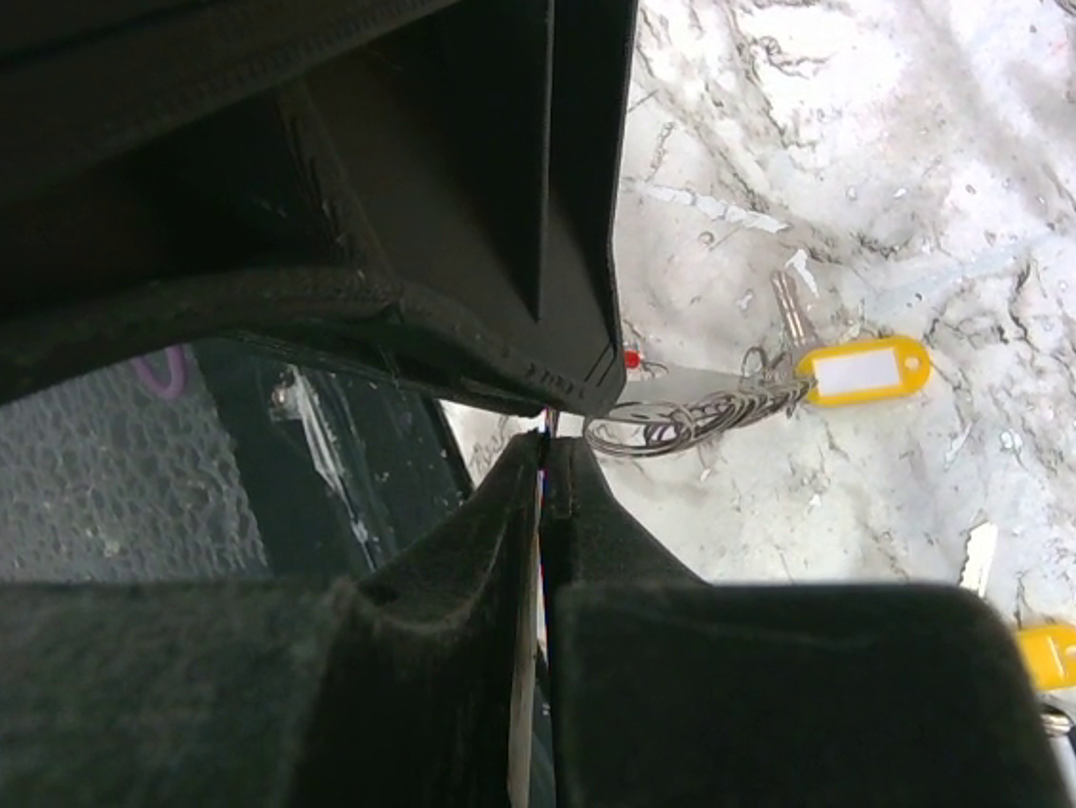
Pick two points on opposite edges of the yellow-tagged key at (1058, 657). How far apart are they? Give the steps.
Physical span ≈ 2.2 cm
Endpoints: (1053, 625), (1064, 687)
Span in the image = √((1064 - 1053)² + (687 - 625)²) = 63 px
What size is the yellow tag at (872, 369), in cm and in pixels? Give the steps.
Physical span ≈ 4.0 cm
Endpoints: (815, 379), (928, 360)
Span in the image = √((928 - 815)² + (379 - 360)²) = 115 px
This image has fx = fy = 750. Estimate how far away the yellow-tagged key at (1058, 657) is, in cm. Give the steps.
Depth = focal length × physical span / span in the image = 750 × 2.2 / 63 = 26.2 cm
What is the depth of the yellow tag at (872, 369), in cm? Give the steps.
Depth = focal length × physical span / span in the image = 750 × 4.0 / 115 = 26.1 cm
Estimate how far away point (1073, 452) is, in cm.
26.1
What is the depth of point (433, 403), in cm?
36.0
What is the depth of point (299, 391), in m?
0.385
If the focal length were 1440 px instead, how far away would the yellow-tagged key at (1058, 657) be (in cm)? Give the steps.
Depth = focal length × physical span / span in the image = 1440 × 2.2 / 63 = 50.3 cm
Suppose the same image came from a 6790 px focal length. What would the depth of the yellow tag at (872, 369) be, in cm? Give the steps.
Depth = focal length × physical span / span in the image = 6790 × 4.0 / 115 = 236.2 cm
